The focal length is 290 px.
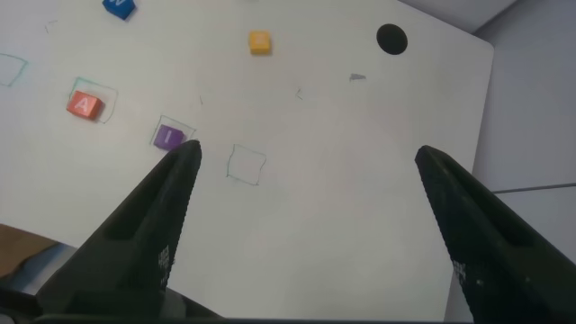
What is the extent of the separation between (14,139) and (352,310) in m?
0.510

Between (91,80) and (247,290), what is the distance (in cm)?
36.3

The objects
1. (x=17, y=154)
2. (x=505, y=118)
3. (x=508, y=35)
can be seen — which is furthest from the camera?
(x=508, y=35)

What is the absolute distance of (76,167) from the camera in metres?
0.383

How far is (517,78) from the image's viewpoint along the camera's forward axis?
47.5 centimetres

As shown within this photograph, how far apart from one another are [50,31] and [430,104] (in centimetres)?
59.0

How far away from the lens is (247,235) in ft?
1.344

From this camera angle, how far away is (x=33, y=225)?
0.363m

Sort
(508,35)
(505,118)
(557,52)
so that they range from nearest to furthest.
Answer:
1. (557,52)
2. (505,118)
3. (508,35)

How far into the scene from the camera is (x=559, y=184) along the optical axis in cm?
37.3

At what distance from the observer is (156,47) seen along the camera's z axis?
1.404 ft

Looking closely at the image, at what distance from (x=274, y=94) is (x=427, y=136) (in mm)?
266

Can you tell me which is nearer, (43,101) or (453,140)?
(43,101)

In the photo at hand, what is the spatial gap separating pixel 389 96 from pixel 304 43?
0.165 metres

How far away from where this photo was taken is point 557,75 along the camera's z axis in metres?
0.413

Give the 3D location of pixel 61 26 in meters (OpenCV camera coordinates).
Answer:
(-0.316, -0.196, 0.408)

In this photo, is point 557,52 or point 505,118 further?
point 505,118

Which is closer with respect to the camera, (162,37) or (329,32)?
(162,37)

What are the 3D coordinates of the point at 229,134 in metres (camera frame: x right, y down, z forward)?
(-0.082, -0.045, 0.428)

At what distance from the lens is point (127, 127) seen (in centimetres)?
40.3

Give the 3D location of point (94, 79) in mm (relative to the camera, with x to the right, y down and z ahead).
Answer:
(-268, -120, 404)

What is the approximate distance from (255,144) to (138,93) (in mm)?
180

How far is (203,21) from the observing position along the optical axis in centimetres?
44.8
